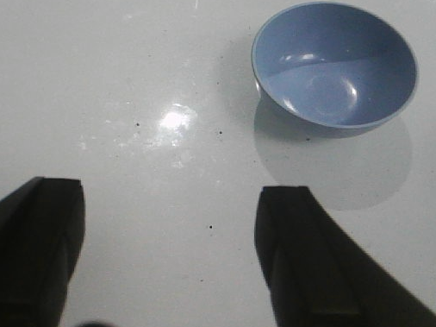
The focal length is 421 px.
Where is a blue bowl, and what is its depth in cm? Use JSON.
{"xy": [334, 66], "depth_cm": 40.9}
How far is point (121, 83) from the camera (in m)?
0.42
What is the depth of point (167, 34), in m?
0.45
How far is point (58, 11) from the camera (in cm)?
47.7
